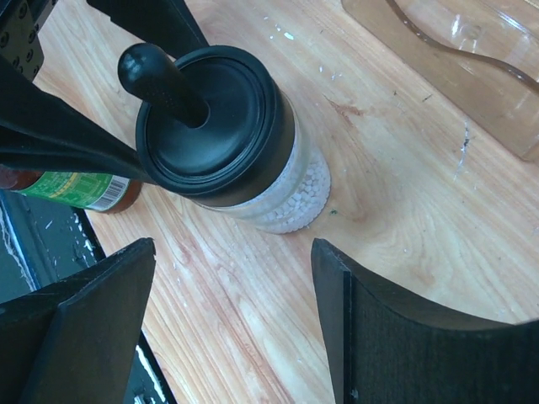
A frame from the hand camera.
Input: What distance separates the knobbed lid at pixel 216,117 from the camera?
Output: 13.3 cm.
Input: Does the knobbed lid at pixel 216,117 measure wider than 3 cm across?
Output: Yep.
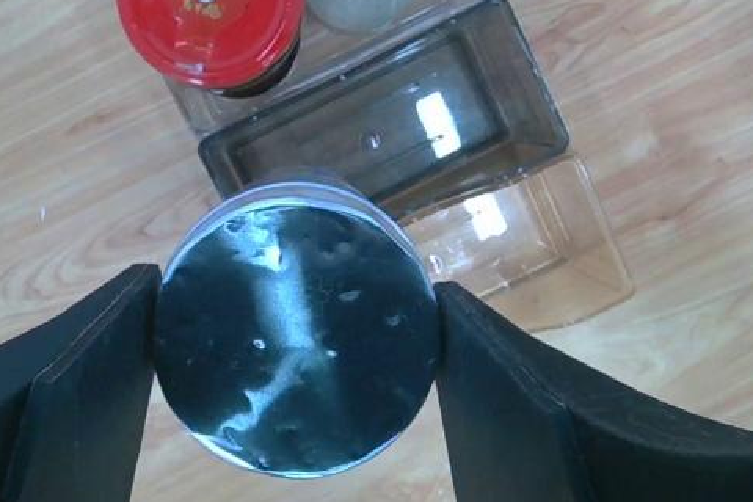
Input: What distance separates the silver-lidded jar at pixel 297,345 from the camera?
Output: 12.5 cm.
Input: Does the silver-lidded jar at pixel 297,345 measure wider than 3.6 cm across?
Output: Yep.
